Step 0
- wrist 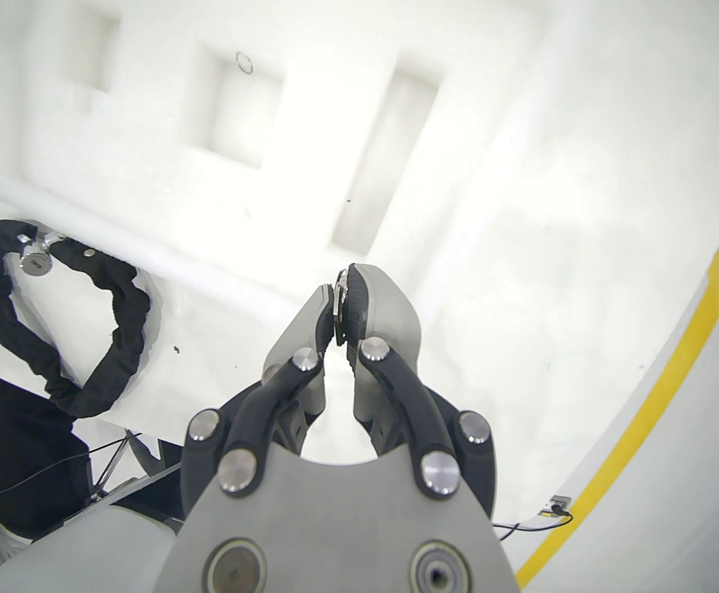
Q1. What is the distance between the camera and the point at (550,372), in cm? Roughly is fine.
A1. 20 cm.

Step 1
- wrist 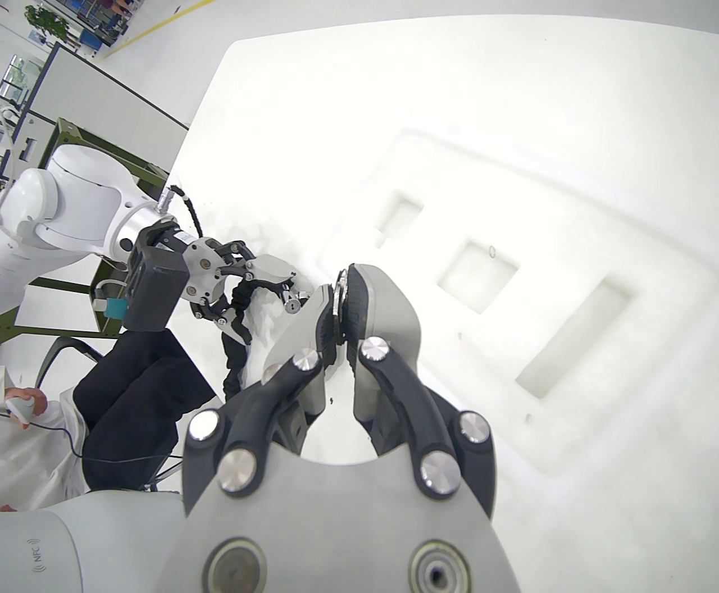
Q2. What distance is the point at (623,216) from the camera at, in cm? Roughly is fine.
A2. Estimated at 19 cm.

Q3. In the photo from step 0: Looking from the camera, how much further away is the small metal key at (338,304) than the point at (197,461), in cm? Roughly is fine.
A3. 5 cm.

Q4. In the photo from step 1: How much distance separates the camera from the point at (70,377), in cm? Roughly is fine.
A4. Close to 207 cm.

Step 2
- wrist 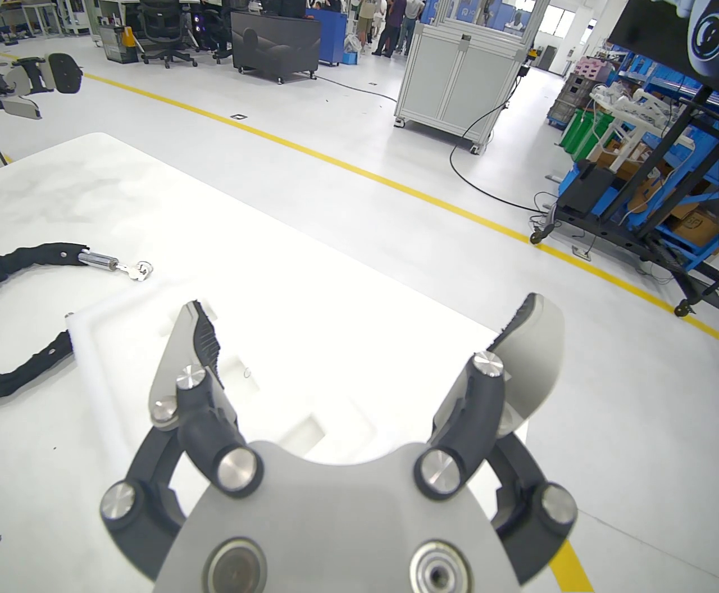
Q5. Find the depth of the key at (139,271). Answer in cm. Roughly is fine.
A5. It's roughly 36 cm from the lens.

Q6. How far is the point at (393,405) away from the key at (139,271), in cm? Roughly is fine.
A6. 38 cm or so.

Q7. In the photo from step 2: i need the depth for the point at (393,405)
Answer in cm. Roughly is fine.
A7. 29 cm, roughly.

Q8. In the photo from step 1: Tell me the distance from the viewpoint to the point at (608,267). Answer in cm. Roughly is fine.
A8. Roughly 19 cm from the viewpoint.

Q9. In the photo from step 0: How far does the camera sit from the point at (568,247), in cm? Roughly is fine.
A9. About 16 cm from the camera.

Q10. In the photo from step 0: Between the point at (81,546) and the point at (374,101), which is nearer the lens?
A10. Should be the point at (374,101).

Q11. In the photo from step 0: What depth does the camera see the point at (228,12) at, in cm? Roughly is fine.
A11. I'd estimate 12 cm.

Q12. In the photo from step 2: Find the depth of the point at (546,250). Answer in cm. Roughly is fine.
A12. I'd estimate 167 cm.

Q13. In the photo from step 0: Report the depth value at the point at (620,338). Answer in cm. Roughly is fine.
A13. That's 18 cm.

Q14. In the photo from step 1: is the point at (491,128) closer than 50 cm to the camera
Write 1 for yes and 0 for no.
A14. 1

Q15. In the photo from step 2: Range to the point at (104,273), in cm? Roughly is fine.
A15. Approximately 35 cm.

